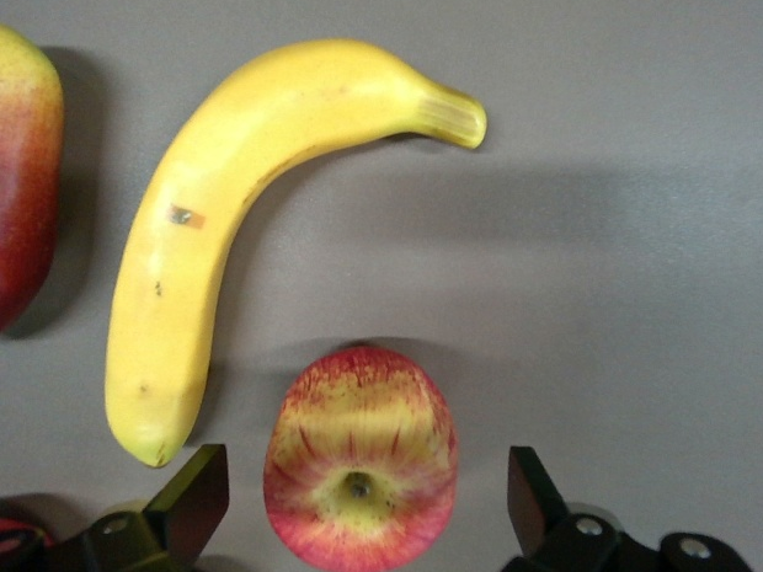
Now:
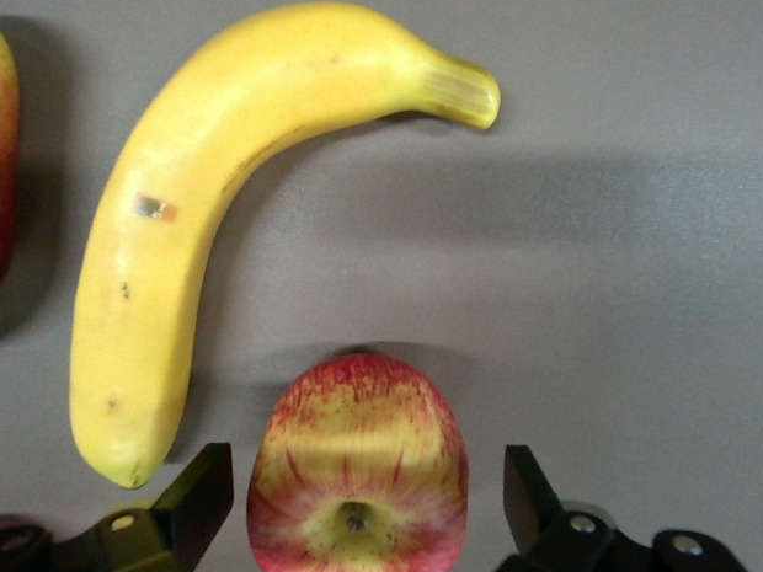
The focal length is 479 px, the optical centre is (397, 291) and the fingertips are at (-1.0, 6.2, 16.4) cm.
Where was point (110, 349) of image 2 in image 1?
[143, 341]
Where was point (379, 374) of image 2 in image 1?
[379, 364]
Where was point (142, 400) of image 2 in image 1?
[169, 386]
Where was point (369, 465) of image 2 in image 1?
[371, 440]
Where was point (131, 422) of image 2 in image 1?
[159, 406]
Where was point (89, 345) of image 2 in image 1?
[124, 337]
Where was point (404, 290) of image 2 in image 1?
[402, 291]
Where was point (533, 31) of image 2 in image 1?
[517, 62]
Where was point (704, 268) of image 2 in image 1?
[670, 272]
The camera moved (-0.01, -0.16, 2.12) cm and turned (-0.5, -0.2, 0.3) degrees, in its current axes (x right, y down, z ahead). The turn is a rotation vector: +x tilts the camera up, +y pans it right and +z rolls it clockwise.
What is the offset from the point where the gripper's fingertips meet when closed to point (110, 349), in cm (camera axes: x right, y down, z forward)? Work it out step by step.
Same point in image 1: (143, 341)
Lens distortion: small
Without the rotation = (143, 341) rotated by (0.5, 0.2, -0.3) degrees = (146, 338)
Disparity in x = 146 - 110 = 36 px
Pixels from centre = 146 - 397 = -251 px
Depth = (focal length × move right - pixels from centre × move ahead) / disparity = (479 × (-0.01) - (-251) × 2.12) / 36 = (-4.79 - (-532.12)) / 36 = 527.33 / 36 = 14.6 cm
Right of the camera ≈ -8.9 cm
Down from the camera ≈ 1.8 cm
From the fingertips = (right, down, depth) - fingertips = (-8.9, 1.8, 14.6) - (-1.0, 6.2, 16.4) = (-7.9, -4.4, -1.8) cm
Between the fingers? no
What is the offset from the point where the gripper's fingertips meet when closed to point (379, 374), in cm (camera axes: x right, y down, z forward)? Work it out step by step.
Same point in image 1: (379, 364)
Lens distortion: small
Without the rotation = (379, 364) rotated by (0.5, 0.2, -0.3) degrees = (381, 360)
Disparity in y = 360 - 374 = -14 px
Pixels from centre = 360 - 291 = 69 px
Depth = (focal length × move down - pixels from centre × move ahead) / disparity = (479 × (-0.16) - 69 × 2.12) / (-14) = (-76.64 - 146.28) / (-14) = -222.92 / (-14) = 15.9 cm
Right of the camera = (x - centre x) × depth / focal length = (379 - 397) × 15.9 / 479 = -0.6 cm
Down from the camera = (y - centre y) × depth / focal length = (374 - 291) × 15.9 / 479 = 2.8 cm
From the fingertips = (right, down, depth) - fingertips = (-0.6, 2.8, 15.9) - (-1.0, 6.2, 16.4) = (0.4, -3.4, -0.5) cm
Between the fingers? no
